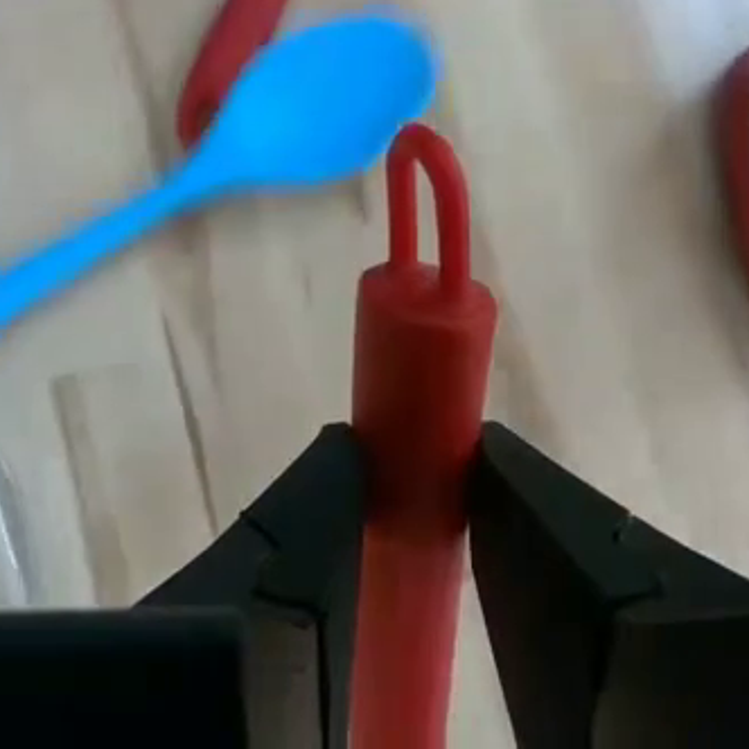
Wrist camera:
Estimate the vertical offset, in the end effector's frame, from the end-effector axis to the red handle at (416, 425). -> 1.3 cm up
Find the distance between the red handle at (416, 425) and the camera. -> 9.3 cm
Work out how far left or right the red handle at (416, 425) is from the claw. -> 0.3 cm to the left
